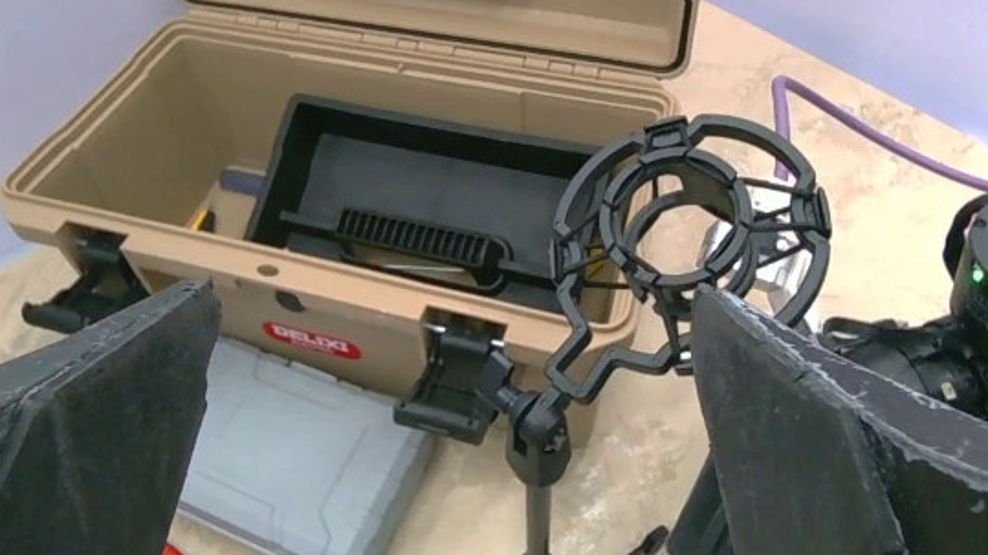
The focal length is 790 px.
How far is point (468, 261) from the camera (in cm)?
59.7
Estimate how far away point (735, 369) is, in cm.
12.0
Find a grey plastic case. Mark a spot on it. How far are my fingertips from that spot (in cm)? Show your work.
Where the fingertips would meet: pixel (455, 299), depth ≈ 14.8 cm
Grey plastic case: pixel (310, 466), depth ≈ 52.4 cm
Forward = object depth - fingertip depth = 52.4 - 14.8 = 37.6 cm
Right of the fingertips ≈ -11.7 cm
Down from the fingertips ≈ 17.4 cm
Straight-line distance = sqrt(forward^2 + right^2 + down^2) = sqrt(37.6^2 + (-11.7)^2 + 17.4^2) = 43.1 cm
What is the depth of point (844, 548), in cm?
8.4
